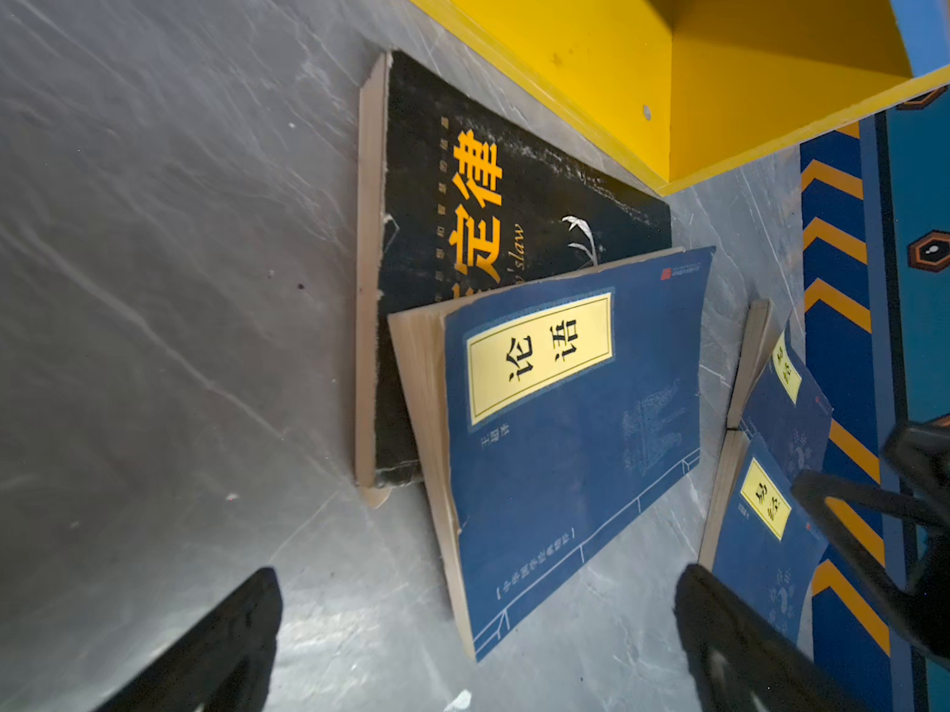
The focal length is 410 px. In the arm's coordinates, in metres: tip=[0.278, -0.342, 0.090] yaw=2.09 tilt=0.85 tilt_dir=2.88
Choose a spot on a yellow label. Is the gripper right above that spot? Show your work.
Yellow label: pixel (554, 342)
Going straight down, the gripper lands at: (350, 520)
Gap right in the image ≈ 0.073 m
Gap up in the image ≈ 0.064 m
Image right, in the arm's axes = (cos(yaw), sin(yaw)) = (cos(2.09), sin(2.09)) = (-0.496, 0.868)
Image up, in the arm's axes = (-sin(yaw), cos(yaw)) = (-0.868, -0.496)
Move = gap right · image right + gap up · image up = 0.073 · (-0.496, 0.868) + 0.064 · (-0.868, -0.496) = (-0.092, 0.032) m
New position = tip + move = (0.278, -0.342) + (-0.092, 0.032) = (0.186, -0.310) m
Length of the move = √((-0.092)² + 0.032²) = 0.097 m
Lined up (within 0.02 m)? 0.097 ≥ 0.02, so no
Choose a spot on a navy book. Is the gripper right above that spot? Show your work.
Navy book: pixel (773, 544)
Going straight down, the gripper lands at: (350, 520)
Gap right in the image ≈ 0.366 m
Gap up in the image ≈ -0.077 m
Image right, in the arm's axes = (cos(yaw), sin(yaw)) = (cos(2.09), sin(2.09)) = (-0.496, 0.868)
Image up, in the arm's axes = (-sin(yaw), cos(yaw)) = (-0.868, -0.496)
Move = gap right · image right + gap up · image up = 0.366 · (-0.496, 0.868) + (-0.077) · (-0.868, -0.496) = (-0.115, 0.356) m
New position = tip + move = (0.278, -0.342) + (-0.115, 0.356) = (0.163, 0.014) m
Length of the move = √((-0.115)² + 0.356²) = 0.374 m
Lined up (within 0.02 m)? 0.374 ≥ 0.02, so no
